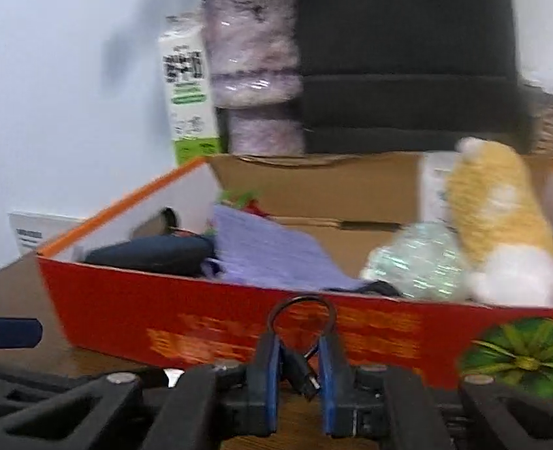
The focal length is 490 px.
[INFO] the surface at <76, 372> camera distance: 29.2 cm.
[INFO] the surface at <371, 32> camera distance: 51.1 cm.
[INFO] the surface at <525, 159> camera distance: 36.4 cm.
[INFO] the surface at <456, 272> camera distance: 24.7 cm.
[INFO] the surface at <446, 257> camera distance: 25.2 cm.
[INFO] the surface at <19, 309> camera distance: 38.4 cm.
